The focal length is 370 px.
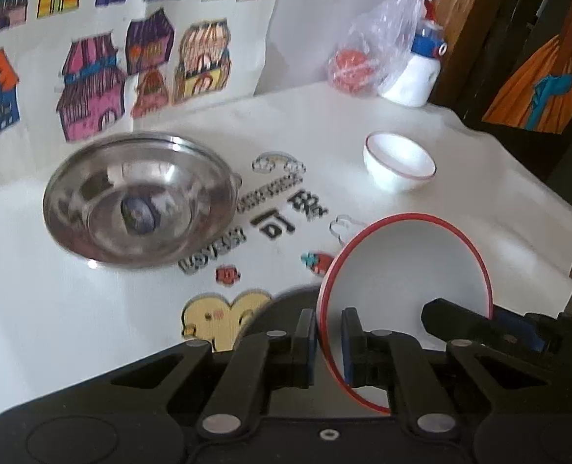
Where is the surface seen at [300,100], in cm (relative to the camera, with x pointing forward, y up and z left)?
(53.5, 20.0, -1.9)

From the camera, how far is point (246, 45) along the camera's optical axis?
1.446 feet

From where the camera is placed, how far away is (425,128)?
22.17 inches

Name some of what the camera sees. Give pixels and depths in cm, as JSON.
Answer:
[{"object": "white cloth", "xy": [497, 197], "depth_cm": 46.6}, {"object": "orange dress", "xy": [556, 79], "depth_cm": 88.3}]

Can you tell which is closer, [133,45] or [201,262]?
[201,262]

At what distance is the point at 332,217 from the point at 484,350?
0.919 ft

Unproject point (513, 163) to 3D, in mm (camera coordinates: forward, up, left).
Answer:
(559, 125, -405)

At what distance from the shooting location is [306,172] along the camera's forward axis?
40.7 cm

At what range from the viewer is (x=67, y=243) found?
0.760 feet

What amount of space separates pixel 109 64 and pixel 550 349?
0.431 metres

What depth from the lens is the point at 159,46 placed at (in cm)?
34.9

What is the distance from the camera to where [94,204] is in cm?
29.1

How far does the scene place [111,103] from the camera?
0.352m

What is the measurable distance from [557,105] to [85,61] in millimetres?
1388

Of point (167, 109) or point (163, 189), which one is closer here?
point (163, 189)

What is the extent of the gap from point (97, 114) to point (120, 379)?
35.6cm

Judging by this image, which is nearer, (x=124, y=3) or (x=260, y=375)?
(x=260, y=375)

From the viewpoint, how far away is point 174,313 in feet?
0.834
